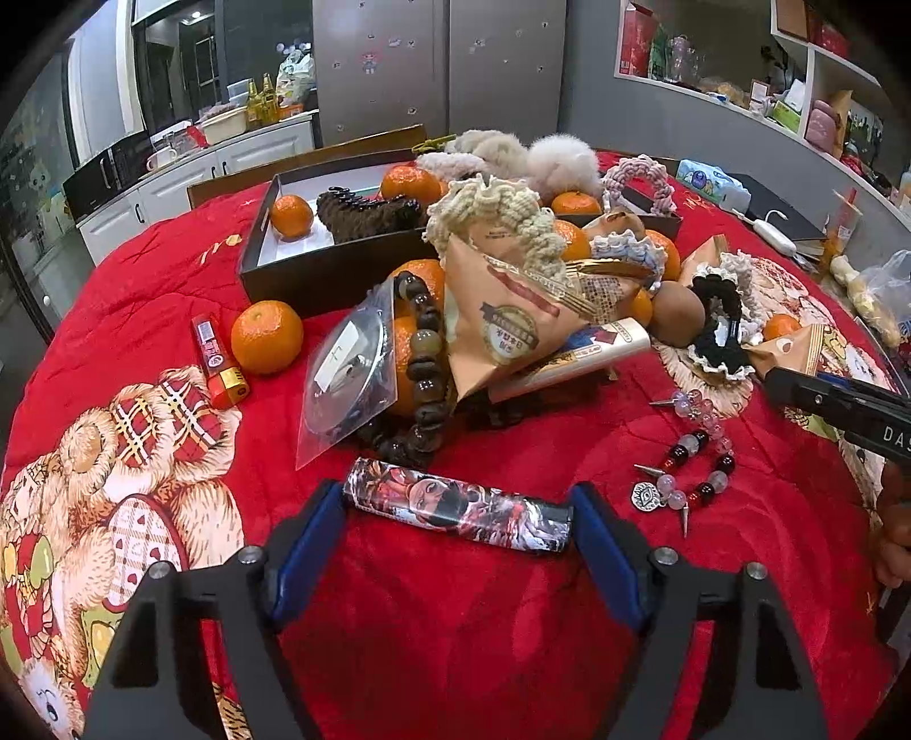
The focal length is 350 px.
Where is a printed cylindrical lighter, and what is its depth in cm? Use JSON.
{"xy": [455, 507], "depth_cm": 10.7}
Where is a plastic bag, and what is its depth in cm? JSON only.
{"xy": [347, 370], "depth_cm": 12.3}
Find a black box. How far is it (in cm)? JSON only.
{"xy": [318, 274], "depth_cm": 16.0}
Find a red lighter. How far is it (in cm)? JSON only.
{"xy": [218, 362], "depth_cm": 14.6}
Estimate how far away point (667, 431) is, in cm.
13.6
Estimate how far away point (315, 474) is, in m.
0.122
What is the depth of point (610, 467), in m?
0.126
